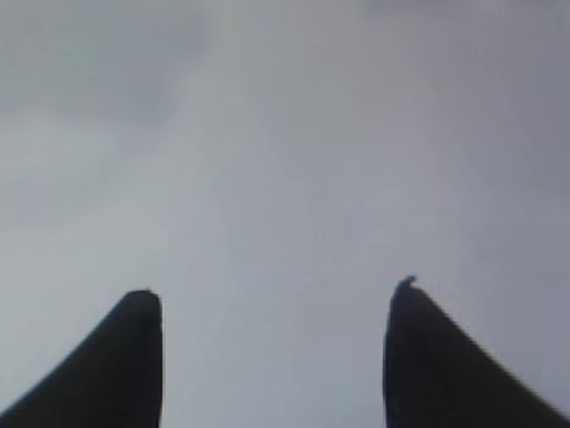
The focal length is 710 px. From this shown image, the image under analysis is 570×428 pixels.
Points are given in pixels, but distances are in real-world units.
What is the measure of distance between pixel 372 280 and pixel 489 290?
0.147 ft

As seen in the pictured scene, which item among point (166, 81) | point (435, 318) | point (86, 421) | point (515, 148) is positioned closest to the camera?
point (86, 421)

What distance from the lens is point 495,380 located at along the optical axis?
9.1cm

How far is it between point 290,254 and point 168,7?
9.7cm

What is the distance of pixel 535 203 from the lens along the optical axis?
26.7 centimetres

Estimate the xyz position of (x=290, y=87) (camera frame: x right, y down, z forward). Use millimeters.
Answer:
(2, -44, 244)

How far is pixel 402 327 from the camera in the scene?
0.108 metres

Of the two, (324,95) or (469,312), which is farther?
(469,312)

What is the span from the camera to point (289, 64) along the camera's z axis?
24.2 centimetres

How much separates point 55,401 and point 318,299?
185 mm

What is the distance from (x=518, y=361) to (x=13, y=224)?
7.58 inches

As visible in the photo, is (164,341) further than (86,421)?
Yes

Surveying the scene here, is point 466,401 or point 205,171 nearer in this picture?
point 466,401

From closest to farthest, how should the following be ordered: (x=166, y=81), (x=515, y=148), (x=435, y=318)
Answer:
(x=435, y=318)
(x=166, y=81)
(x=515, y=148)

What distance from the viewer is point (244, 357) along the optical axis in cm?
26.8

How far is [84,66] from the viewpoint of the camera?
23.4cm

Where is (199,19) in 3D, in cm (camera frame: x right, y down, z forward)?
(-2.9, -6.5, 23.5)

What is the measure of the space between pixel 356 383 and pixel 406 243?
0.187 feet

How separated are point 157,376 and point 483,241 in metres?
0.180

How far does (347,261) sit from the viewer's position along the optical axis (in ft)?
0.863

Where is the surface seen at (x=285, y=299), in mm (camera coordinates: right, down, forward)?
(0, 31, 264)

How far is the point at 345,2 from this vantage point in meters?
0.239

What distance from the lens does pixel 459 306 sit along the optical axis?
10.75 inches
